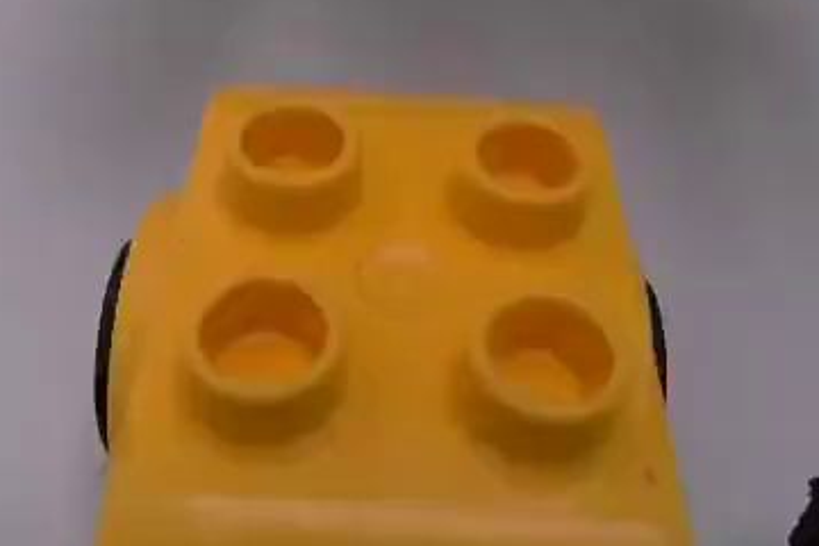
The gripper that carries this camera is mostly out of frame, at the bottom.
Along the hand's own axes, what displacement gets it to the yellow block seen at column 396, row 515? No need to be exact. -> 2 mm right / 26 mm up / 23 mm back
